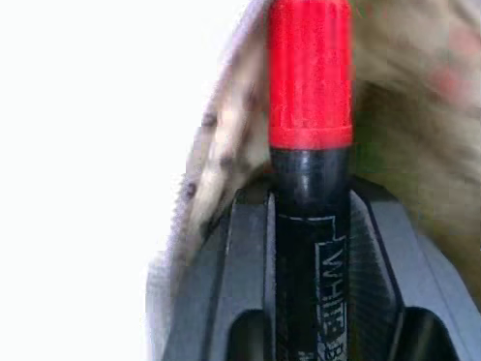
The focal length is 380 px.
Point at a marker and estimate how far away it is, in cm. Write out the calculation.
Pixel: (310, 60)
Opposite edges: (275, 184), (349, 183)
Apparent size = sqrt((349 - 275)^2 + (184 - 183)^2) = 74 px
Physical size ≈ 1.7 cm
Distance = focal length * physical size / apparent size = 380 * 1.7 / 74 = 8.7 cm
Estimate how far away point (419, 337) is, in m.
0.060
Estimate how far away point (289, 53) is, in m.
0.083
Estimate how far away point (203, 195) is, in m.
0.087
